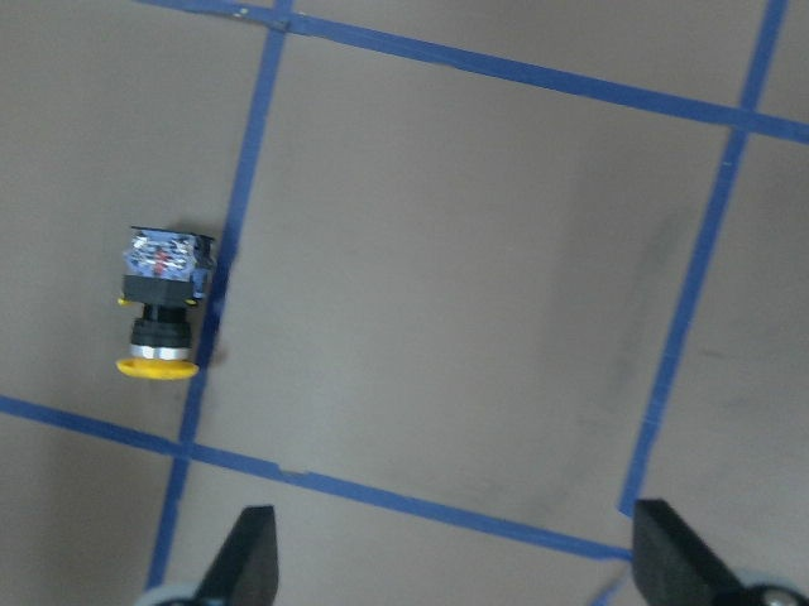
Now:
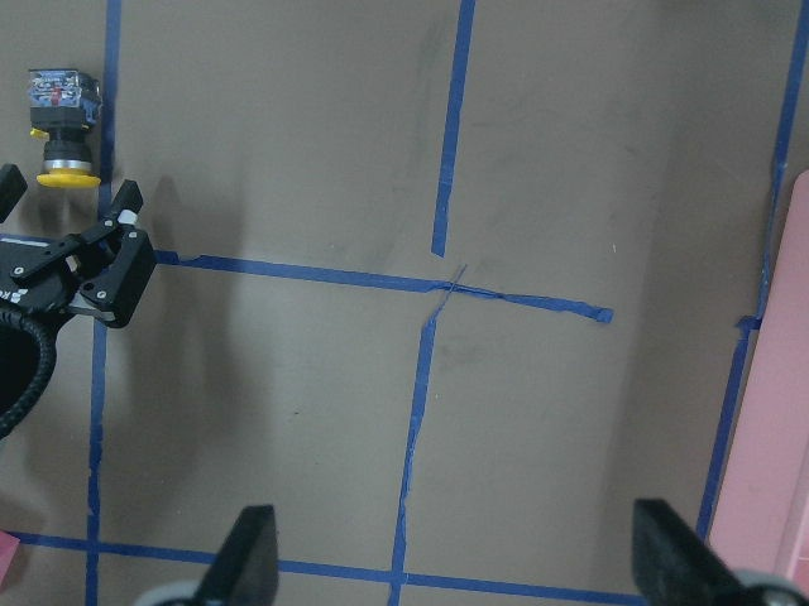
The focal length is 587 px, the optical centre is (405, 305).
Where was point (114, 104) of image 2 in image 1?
[229, 269]
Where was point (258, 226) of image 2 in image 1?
[391, 445]
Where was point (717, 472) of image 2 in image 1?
out of view
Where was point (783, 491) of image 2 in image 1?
out of view
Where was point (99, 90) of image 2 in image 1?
[213, 251]
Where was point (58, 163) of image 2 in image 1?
[147, 351]
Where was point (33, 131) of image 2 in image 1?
[122, 301]
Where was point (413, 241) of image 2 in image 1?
[595, 493]
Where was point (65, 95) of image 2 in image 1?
[172, 264]
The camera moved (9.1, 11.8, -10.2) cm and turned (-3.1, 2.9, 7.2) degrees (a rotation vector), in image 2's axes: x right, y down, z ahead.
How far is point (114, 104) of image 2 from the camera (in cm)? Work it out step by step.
Same point in image 1: (229, 269)
Lens distortion: small
With the camera's turn undone = (229, 269) rotated by (3.1, -2.9, -7.2) degrees = (190, 261)
Disparity in y = 261 - 104 = 157 px
Pixels from centre = 261 - 305 = -44 px
Depth = (focal length * move down - pixels from centre * move ahead) / disparity = (587 * 11.8 - (-44) * (-10.2)) / 157 = (6926.6 - 448.8) / 157 = 6477.8 / 157 = 41.3 cm
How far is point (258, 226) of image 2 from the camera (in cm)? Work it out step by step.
Same point in image 1: (391, 445)
Lens distortion: small
With the camera's turn undone = (391, 445) rotated by (3.1, -2.9, -7.2) degrees = (377, 415)
Disparity in y = 415 - 226 = 189 px
Pixels from centre = 415 - 305 = 110 px
Depth = (focal length * move down - pixels from centre * move ahead) / disparity = (587 * 11.8 - 110 * (-10.2)) / 189 = (6926.6 - (-1122)) / 189 = 8048.6 / 189 = 42.6 cm
